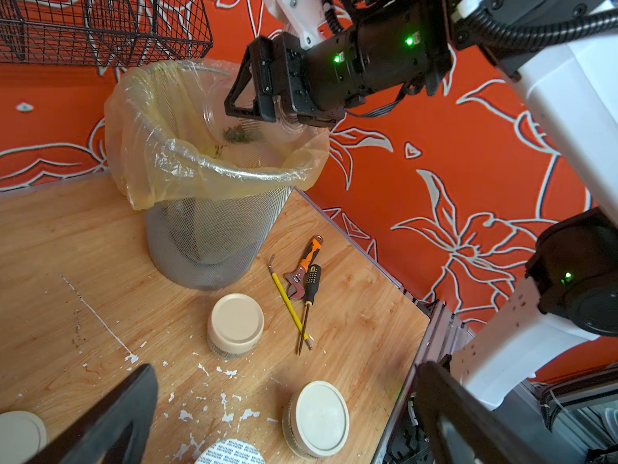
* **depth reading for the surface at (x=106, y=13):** 0.377m
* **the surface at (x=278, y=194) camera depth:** 0.367m
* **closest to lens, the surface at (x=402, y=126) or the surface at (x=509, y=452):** the surface at (x=509, y=452)
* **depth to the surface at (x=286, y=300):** 0.543m
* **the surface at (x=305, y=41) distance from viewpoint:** 0.264m
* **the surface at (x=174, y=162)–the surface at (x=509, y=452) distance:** 0.298m
